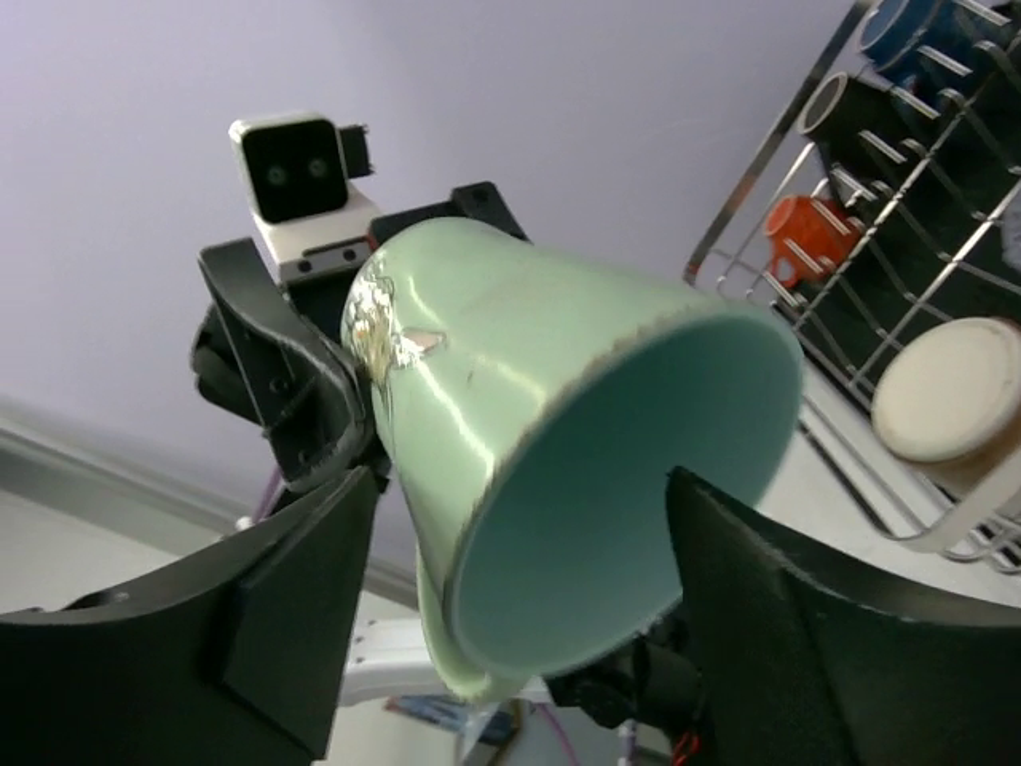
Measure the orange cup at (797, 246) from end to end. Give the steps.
Real span ~ 8.1 cm
Opposite edges: (773, 275), (834, 203)
Apparent span = sqrt((834 - 773)**2 + (275 - 203)**2) = 94 px
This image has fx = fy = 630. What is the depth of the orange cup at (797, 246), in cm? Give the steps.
Depth = focal length * real span / apparent span = 630 * 8.1 / 94 = 54.3 cm
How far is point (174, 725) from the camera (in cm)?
6.7
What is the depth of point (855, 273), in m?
0.477
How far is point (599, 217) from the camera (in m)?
0.630
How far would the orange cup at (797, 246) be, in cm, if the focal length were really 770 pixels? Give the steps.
Depth = focal length * real span / apparent span = 770 * 8.1 / 94 = 66.4 cm
